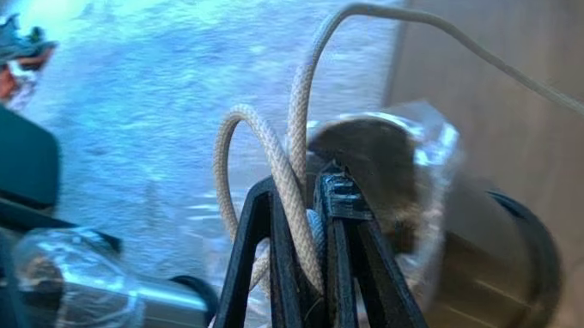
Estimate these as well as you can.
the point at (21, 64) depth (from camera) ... 71.6 inches
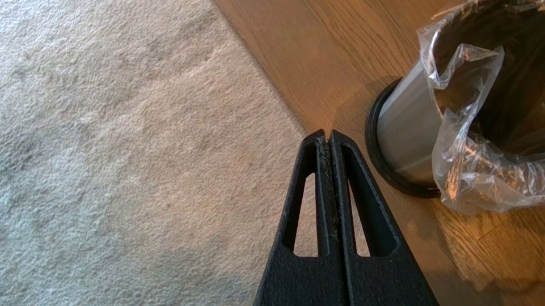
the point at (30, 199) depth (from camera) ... 27.8 inches
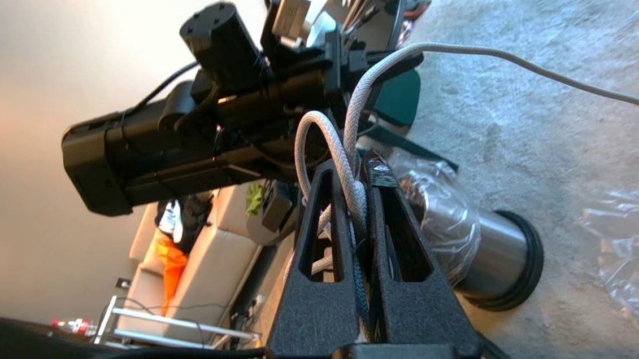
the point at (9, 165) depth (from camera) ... 89.7 inches
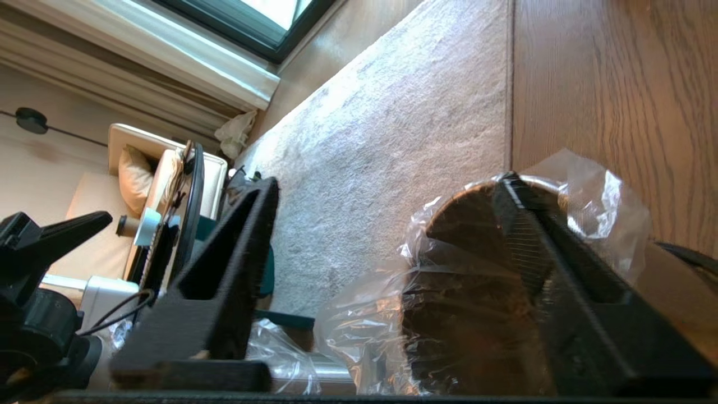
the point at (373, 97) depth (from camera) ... 44.9 inches
